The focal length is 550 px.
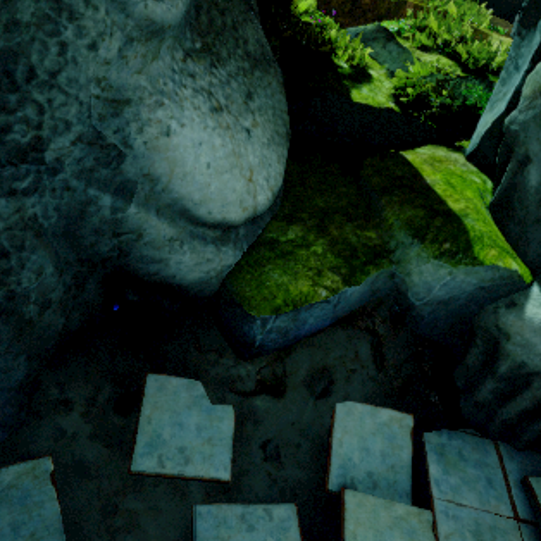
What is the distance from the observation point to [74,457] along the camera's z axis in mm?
4294

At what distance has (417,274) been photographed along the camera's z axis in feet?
16.3

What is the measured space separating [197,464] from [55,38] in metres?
3.22

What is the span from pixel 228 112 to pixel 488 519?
4042mm

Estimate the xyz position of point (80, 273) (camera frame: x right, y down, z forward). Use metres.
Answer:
(-1.46, 0.00, 4.31)

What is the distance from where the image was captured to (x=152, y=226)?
4120mm

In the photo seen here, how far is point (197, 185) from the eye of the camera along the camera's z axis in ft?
13.4

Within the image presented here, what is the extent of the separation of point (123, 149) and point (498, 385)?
13.2ft

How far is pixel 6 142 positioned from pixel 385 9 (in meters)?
8.72

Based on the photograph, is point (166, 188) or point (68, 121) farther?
point (166, 188)

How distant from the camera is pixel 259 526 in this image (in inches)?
173

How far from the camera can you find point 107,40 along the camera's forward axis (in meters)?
3.42

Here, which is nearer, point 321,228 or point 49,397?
point 49,397

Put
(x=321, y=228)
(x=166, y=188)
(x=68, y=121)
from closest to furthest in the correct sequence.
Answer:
(x=68, y=121) < (x=166, y=188) < (x=321, y=228)

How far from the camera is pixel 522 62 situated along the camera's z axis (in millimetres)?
6283

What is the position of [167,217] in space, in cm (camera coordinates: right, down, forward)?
(-77, -41, 416)

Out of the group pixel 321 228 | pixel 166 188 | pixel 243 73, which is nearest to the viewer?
pixel 166 188

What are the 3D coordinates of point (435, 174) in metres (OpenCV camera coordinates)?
(1.80, -1.06, 5.91)

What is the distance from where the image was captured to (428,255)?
4925 mm

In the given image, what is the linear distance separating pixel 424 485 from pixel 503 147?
343 centimetres

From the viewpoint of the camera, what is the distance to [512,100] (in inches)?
237

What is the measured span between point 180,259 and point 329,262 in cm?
131

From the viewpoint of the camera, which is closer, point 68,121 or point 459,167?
point 68,121
